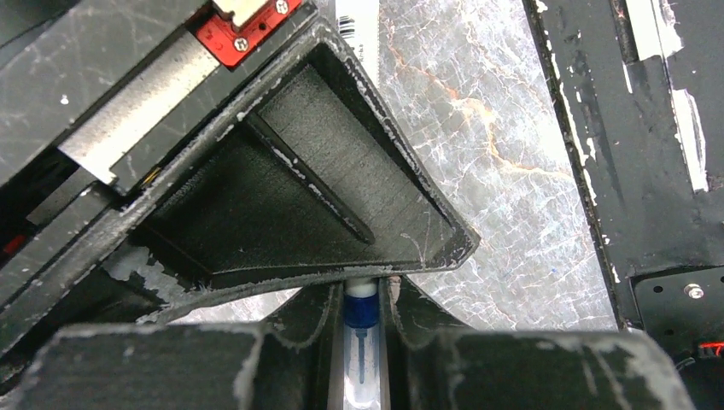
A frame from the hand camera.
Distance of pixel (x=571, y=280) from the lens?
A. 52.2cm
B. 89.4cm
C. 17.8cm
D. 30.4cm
D
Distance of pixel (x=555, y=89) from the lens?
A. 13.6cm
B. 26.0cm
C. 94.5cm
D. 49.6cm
B
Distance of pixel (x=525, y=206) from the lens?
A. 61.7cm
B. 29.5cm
B
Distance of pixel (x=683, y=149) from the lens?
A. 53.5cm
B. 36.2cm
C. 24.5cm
C
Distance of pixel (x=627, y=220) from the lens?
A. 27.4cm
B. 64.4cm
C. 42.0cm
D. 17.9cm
A
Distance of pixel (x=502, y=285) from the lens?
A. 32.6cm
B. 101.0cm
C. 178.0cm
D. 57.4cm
A
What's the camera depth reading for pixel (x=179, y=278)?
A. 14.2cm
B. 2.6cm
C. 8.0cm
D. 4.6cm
C
